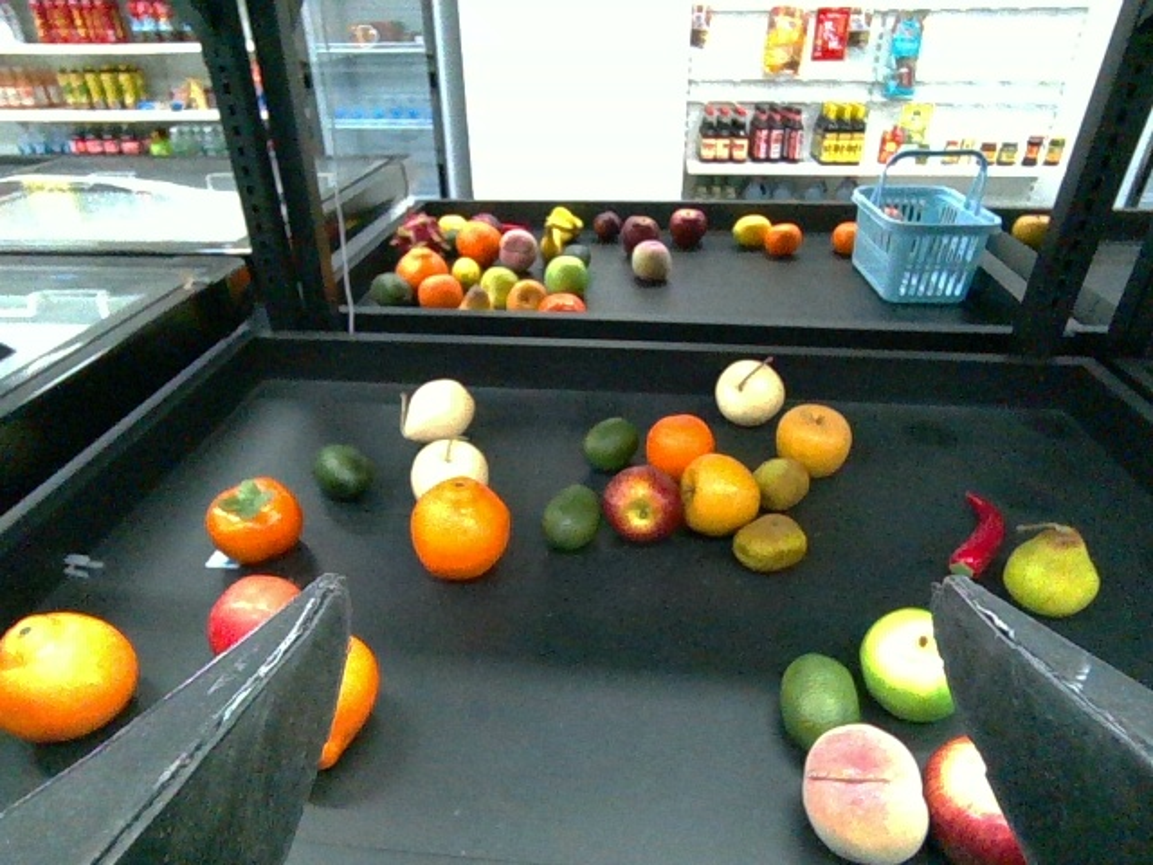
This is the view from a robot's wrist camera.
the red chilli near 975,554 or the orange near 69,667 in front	the orange
